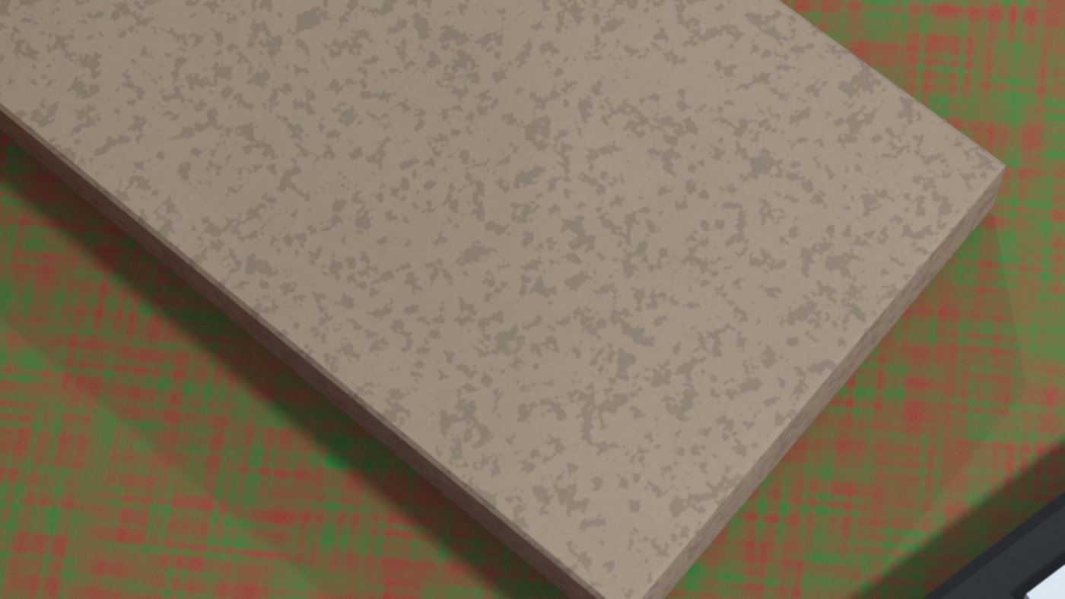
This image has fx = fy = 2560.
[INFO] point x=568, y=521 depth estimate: 396 mm.
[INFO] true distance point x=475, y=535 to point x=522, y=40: 82 mm.
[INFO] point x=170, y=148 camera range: 419 mm.
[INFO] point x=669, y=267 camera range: 408 mm.
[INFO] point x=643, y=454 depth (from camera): 398 mm.
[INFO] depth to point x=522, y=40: 422 mm.
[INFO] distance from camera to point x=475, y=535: 417 mm.
